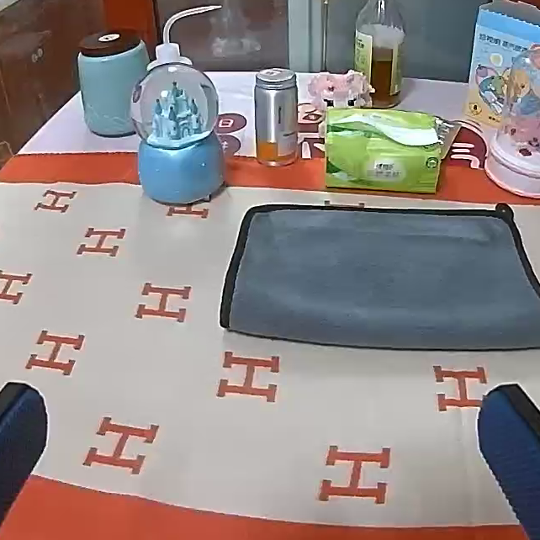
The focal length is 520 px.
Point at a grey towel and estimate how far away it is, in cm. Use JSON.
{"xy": [387, 278], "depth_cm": 47.1}
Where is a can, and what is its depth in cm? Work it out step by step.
Position in the image: (275, 116)
Edge pixels: (274, 69), (278, 166)
Apparent size = sqrt((278 - 274)^2 + (166 - 69)^2) = 97 px
True size ≈ 12.0 cm
Distance = focal length * true size / apparent size = 520 * 12.0 / 97 = 64.3 cm
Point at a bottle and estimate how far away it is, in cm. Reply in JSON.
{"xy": [378, 43], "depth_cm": 69.9}
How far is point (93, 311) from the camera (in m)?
0.468
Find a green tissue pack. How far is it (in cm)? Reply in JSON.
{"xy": [383, 161], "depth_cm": 56.2}
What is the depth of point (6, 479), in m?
0.089
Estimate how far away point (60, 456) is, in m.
0.353
